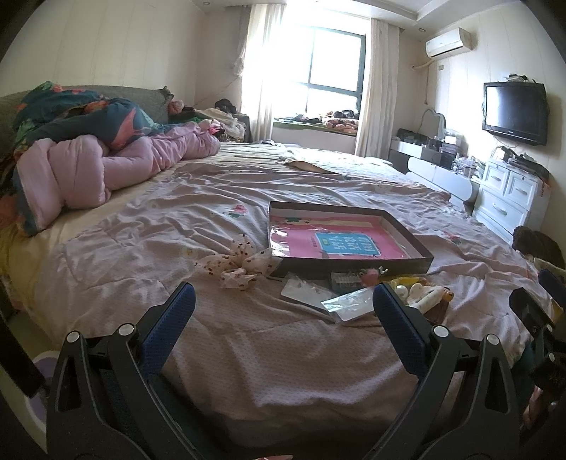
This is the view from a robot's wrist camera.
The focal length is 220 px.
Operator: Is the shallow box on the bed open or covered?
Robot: It is open at the top, so its inside can be seen.
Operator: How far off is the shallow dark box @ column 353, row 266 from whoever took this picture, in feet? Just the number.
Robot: 1.0
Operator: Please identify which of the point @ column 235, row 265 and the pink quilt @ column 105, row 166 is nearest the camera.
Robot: point @ column 235, row 265
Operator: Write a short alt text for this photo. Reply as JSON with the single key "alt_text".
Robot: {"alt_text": "A bright bedroom with a shallow box and small items on a large bed, seen between dark gripper parts."}
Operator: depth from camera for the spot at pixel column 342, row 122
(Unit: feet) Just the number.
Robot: 9.1
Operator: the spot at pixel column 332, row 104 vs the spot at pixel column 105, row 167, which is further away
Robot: spot at pixel column 332, row 104
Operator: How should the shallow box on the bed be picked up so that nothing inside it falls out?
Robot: Grip it firmly by its sides and keep it level while lifting.
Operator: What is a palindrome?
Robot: A palindrome is a word or phrase that reads the same forwards and backwards, such as "level".
